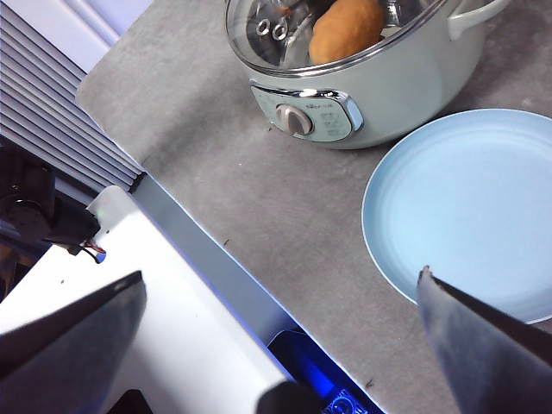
- The point at (264,280) — depth? Roughly is fine.
- approximately 42 cm
- How far do you reckon the point at (153,288) is from the point at (496,265)? Roughly is fine.
- approximately 37 cm
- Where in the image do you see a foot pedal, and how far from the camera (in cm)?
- not in frame
- Which of the two, the potato at (344,29) or the point at (157,143), is further from the camera?
- the point at (157,143)
